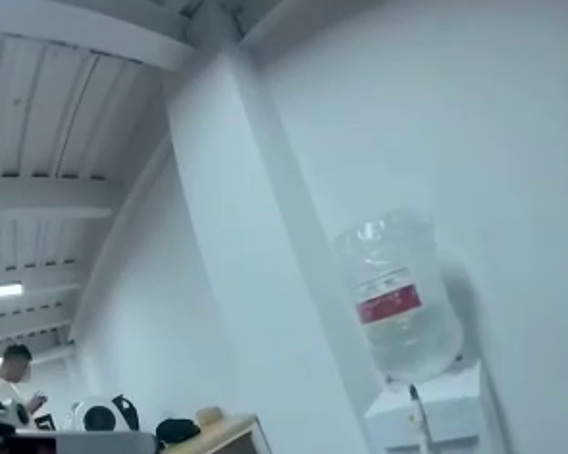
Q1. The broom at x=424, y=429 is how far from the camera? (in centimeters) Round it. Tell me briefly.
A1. Maybe 50 centimetres.

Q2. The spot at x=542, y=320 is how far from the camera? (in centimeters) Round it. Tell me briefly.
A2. Maybe 65 centimetres.

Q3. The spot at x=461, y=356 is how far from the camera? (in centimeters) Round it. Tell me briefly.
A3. Maybe 61 centimetres.

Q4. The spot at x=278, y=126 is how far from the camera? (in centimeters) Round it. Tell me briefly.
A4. Maybe 145 centimetres.

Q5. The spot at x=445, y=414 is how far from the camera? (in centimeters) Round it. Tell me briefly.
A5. Maybe 48 centimetres.

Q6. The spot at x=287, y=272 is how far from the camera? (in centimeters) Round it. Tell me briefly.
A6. Maybe 105 centimetres.

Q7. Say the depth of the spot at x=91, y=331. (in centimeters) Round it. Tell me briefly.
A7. The spot at x=91, y=331 sits about 419 centimetres away.

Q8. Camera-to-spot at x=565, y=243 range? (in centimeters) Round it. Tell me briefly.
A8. It's about 65 centimetres away.

